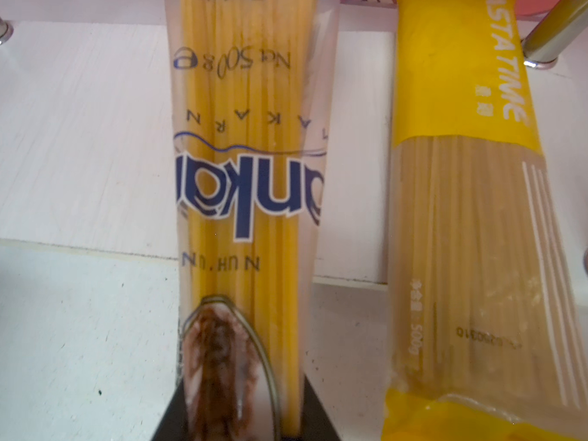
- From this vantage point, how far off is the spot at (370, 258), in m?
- It's 0.194 m away.
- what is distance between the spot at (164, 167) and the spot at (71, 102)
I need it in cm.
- Roughly 10.1 cm in a straight line.
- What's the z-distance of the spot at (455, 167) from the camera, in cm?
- It's 18.0 cm away.
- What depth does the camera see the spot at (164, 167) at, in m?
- The depth is 0.192 m.
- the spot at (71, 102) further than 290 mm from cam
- No
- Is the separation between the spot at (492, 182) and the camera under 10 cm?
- No
